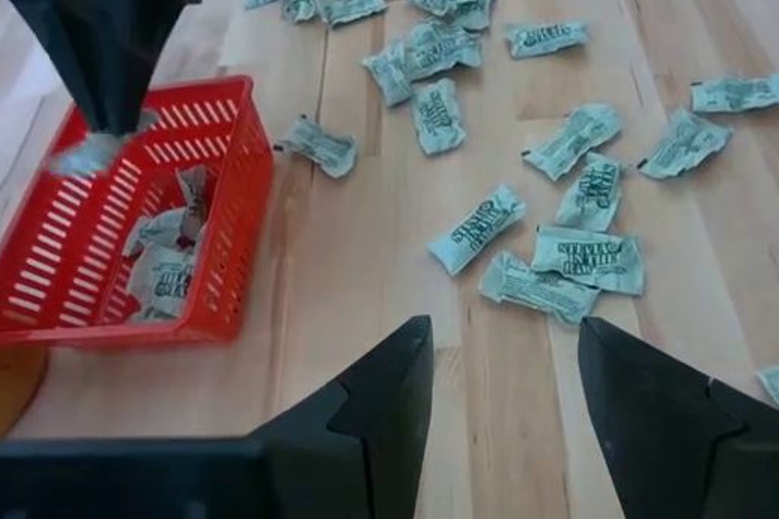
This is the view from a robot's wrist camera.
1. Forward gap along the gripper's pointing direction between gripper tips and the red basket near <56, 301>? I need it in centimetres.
13.2
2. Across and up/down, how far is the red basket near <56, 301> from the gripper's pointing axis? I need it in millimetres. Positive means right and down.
(-224, 55)
